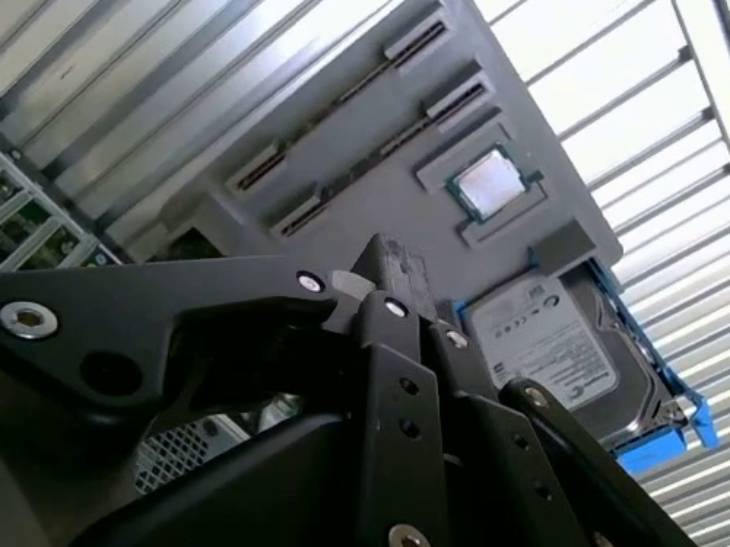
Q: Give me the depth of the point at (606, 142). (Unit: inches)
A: Roughly 13.3 in.
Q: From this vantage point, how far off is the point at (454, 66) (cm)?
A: I'd say 30.7 cm.
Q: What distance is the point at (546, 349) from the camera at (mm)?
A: I'd say 308 mm.
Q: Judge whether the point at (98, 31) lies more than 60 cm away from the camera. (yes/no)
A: no
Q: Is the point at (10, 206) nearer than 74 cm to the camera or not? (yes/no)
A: yes
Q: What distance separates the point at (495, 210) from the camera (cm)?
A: It's 33.9 cm away.
